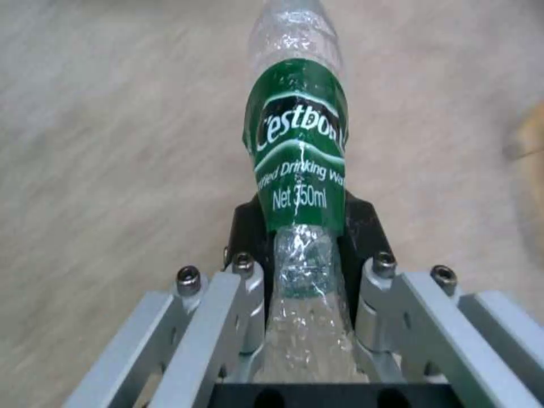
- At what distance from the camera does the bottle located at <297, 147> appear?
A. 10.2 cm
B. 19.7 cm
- A
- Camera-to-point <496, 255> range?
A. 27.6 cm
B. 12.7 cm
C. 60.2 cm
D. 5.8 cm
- A
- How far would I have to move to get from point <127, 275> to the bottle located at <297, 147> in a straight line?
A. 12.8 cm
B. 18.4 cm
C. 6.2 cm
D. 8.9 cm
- A
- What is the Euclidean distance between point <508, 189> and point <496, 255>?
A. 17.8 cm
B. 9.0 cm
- B
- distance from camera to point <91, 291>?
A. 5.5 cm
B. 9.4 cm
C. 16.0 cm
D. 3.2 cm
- C
